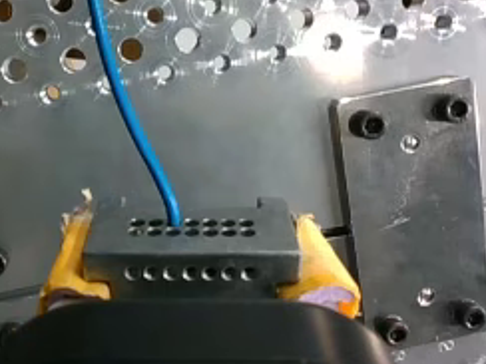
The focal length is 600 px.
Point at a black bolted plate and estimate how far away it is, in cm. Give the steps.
Location: (407, 199)
Opposite edges: (400, 88), (431, 341)
Apparent span = sqrt((431 - 400)**2 + (341 - 88)**2) = 255 px
Real span ~ 9.9 cm
Distance = focal length * real span / apparent span = 600 * 9.9 / 255 = 23.3 cm
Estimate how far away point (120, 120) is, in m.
0.211
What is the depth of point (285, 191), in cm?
22.1
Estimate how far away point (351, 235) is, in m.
0.223
